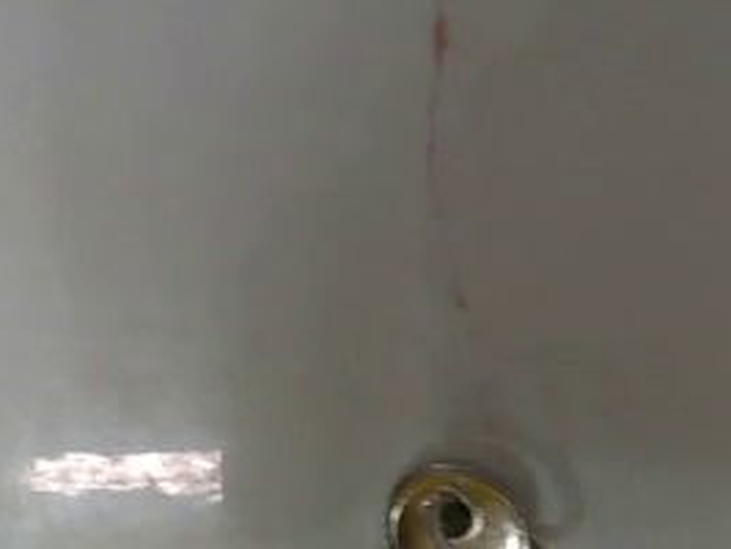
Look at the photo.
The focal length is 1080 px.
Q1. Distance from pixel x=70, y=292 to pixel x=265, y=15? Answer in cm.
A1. around 3.3cm

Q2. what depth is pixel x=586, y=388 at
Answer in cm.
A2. around 10.0cm

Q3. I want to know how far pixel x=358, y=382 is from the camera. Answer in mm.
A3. around 104mm

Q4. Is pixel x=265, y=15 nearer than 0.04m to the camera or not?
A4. no

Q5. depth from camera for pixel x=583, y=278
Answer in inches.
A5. around 3.8in

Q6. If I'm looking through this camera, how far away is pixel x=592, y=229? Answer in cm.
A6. around 9.5cm

